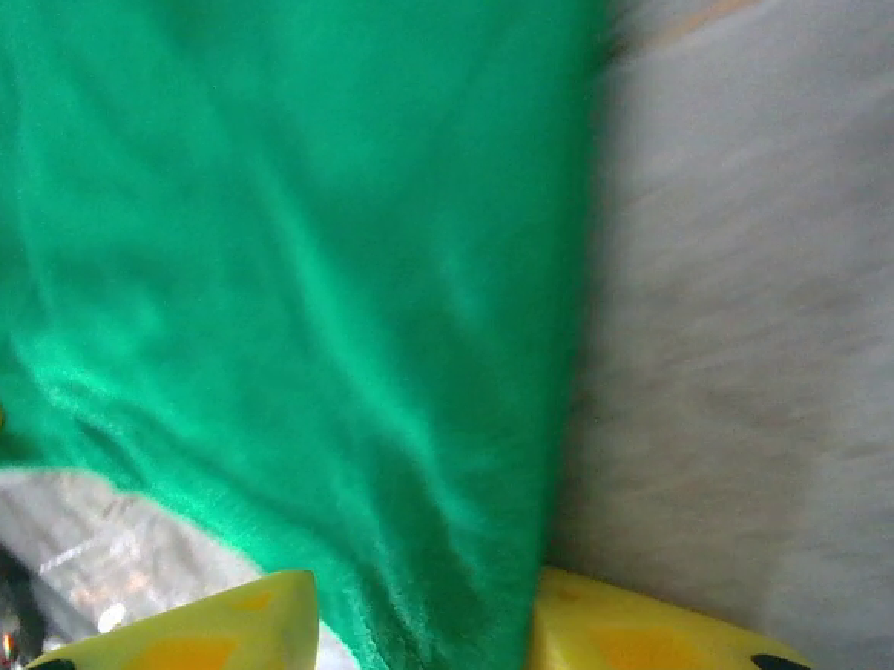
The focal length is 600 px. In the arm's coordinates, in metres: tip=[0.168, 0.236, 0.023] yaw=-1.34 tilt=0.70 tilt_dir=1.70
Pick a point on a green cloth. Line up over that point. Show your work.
Green cloth: pixel (247, 252)
Spot straight below the gripper: (412, 595)
Error right in the image ≈ -0.034 m
Error up in the image ≈ 0.050 m
Image right, in the arm's axes = (cos(yaw), sin(yaw)) = (cos(-1.34), sin(-1.34)) = (0.229, -0.973)
Image up, in the arm's axes = (-sin(yaw), cos(yaw)) = (0.973, 0.229)
Move = error right × image right + error up × image up = -0.034 × (0.229, -0.973) + 0.050 × (0.973, 0.229) = (0.041, 0.045) m
Target = tip + move = (0.168, 0.236) + (0.041, 0.045) = (0.209, 0.281) m
Length of the move = √(0.041² + 0.045²) = 0.061 m
Lined up to begin with (within 0.02 m)? 0.061 ≥ 0.02, so no
